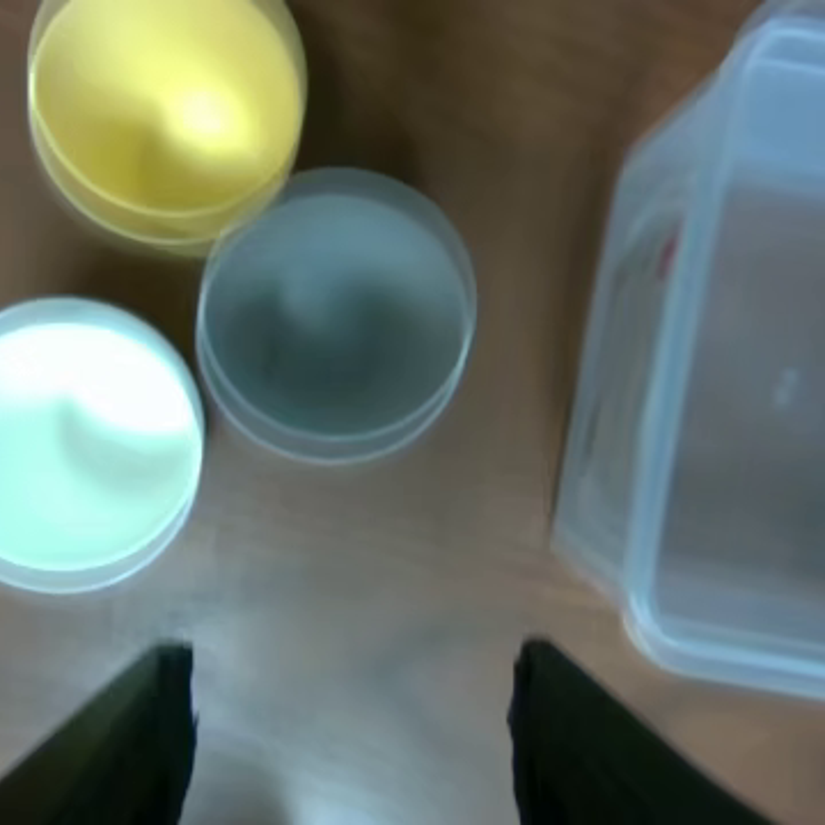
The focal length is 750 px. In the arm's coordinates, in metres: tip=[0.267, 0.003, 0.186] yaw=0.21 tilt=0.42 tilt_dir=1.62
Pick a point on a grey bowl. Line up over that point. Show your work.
Grey bowl: at (335, 312)
Where the gripper would land: (297, 479)
Offset right in the picture ≈ 0.014 m
Offset up in the picture ≈ 0.066 m
Picture right, in the arm's axes = (cos(yaw), sin(yaw)) = (cos(0.21), sin(0.21)) = (0.978, 0.208)
Picture up, in the arm's axes = (-sin(yaw), cos(yaw)) = (-0.208, 0.978)
Move = offset right * picture right + offset up * picture up = 0.014 * (0.978, 0.208) + 0.066 * (-0.208, 0.978) = (0.000, 0.067) m
Target = tip + move = (0.267, 0.003) + (0.000, 0.067) = (0.267, 0.070) m
Distance to move = sqrt(0.000^2 + 0.067^2) = 0.067 m
Lined up to begin with (within 0.02 m)? 0.067 >= 0.02, so no
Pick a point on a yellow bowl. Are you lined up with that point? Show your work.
Yellow bowl: at (166, 115)
Where the gripper would land: (297, 479)
Offset right in the picture ≈ -0.046 m
Offset up in the picture ≈ 0.128 m
Picture right, in the arm's axes = (cos(yaw), sin(yaw)) = (cos(0.21), sin(0.21)) = (0.978, 0.208)
Picture up, in the arm's axes = (-sin(yaw), cos(yaw)) = (-0.208, 0.978)
Move = offset right * picture right + offset up * picture up = -0.046 * (0.978, 0.208) + 0.128 * (-0.208, 0.978) = (-0.072, 0.116) m
Target = tip + move = (0.267, 0.003) + (-0.072, 0.116) = (0.195, 0.119) m
Distance to move = sqrt((-0.072)^2 + 0.116^2) = 0.137 m
Lined up (within 0.02 m)? 0.137 >= 0.02, so no
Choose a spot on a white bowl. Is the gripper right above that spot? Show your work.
White bowl: at (63, 443)
Where the gripper would land: (297, 479)
Offset right in the picture ≈ -0.086 m
Offset up in the picture ≈ 0.016 m
Picture right, in the arm's axes = (cos(yaw), sin(yaw)) = (cos(0.21), sin(0.21)) = (0.978, 0.208)
Picture up, in the arm's axes = (-sin(yaw), cos(yaw)) = (-0.208, 0.978)
Move = offset right * picture right + offset up * picture up = -0.086 * (0.978, 0.208) + 0.016 * (-0.208, 0.978) = (-0.087, -0.002) m
Target = tip + move = (0.267, 0.003) + (-0.087, -0.002) = (0.180, 0.001) m
Distance to move = sqrt((-0.087)^2 + (-0.002)^2) = 0.087 m
Lined up (within 0.02 m)? 0.087 >= 0.02, so no
